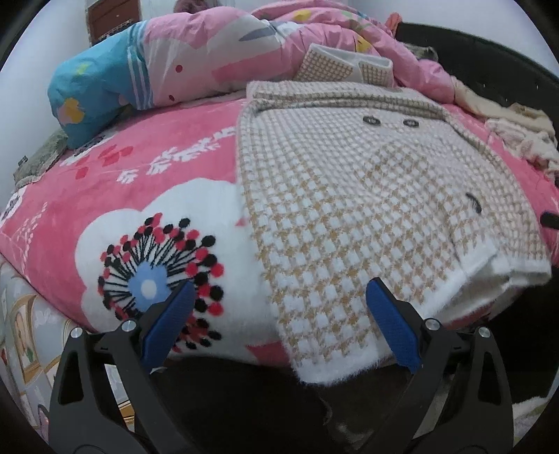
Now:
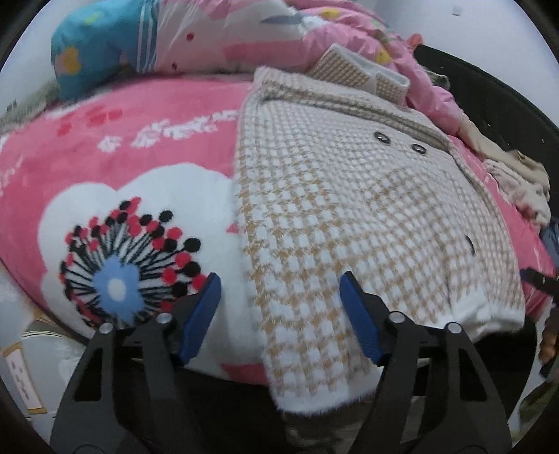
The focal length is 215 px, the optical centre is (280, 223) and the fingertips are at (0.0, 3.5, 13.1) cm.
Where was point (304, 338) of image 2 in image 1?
[311, 304]
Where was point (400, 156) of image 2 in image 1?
[392, 134]
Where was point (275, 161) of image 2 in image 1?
[271, 161]
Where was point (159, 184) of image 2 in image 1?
[175, 199]
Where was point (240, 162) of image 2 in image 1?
[241, 168]
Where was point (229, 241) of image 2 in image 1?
[238, 232]
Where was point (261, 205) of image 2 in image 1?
[262, 199]
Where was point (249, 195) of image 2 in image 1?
[251, 193]
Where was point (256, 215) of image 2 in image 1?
[258, 207]
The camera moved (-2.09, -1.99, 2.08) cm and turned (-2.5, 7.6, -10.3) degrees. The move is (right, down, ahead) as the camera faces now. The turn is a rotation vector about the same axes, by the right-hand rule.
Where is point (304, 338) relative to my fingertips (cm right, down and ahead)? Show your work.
Same point in image 1: (311, 304)
Lens distortion: too large to triangulate
Depth ≈ 10.9 cm
Right of the camera ≈ 1.4 cm
Down from the camera ≈ 6.6 cm
From the fingertips = (right, down, depth) - fingertips = (1.4, 6.6, 10.9) - (0.0, 3.5, 13.1) = (1.4, 3.1, -2.2) cm
If I closed now, would that point be between the fingertips? no
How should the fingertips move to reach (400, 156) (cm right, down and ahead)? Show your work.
Same point in image 1: (392, 134)
Lens distortion: noticeable, but triangulation still works here
Corrected for the turn = (392, 134) rotated by (2.5, -7.6, 10.3) degrees = (373, 147)
Disparity in x = 373 - 400 = -27 px
Pixels from centre = 373 - 280 = 93 px
Depth = (focal length * move right - pixels from centre * move ahead) / disparity = (215 * (-2.09) - 93 * 2.08) / (-27) = (-449.35 - 193.44) / (-27) = -642.79 / (-27) = 23.8 cm
Right of the camera ≈ 15.6 cm
Down from the camera ≈ -8.6 cm
From the fingertips = (right, down, depth) - fingertips = (15.6, -8.6, 23.8) - (0.0, 3.5, 13.1) = (15.6, -12.1, 10.7) cm
If I closed now, would that point be between the fingertips? no
